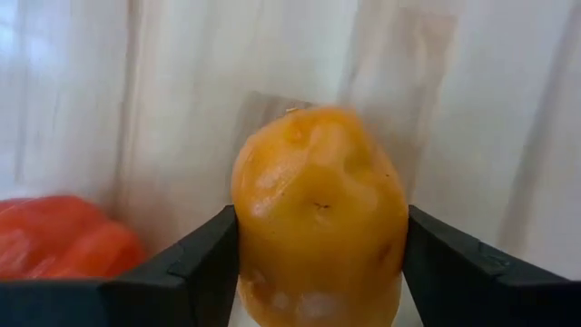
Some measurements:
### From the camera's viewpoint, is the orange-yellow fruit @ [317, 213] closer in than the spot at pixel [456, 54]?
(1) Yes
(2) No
1

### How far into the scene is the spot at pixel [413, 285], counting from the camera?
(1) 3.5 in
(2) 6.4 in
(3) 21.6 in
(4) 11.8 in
1

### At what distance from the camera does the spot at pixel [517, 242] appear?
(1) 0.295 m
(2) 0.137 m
2

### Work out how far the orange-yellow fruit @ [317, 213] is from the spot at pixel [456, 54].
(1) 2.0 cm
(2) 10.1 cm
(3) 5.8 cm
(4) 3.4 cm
2

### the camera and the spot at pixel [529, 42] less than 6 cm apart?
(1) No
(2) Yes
1

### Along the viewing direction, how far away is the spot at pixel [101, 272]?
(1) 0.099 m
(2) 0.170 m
1

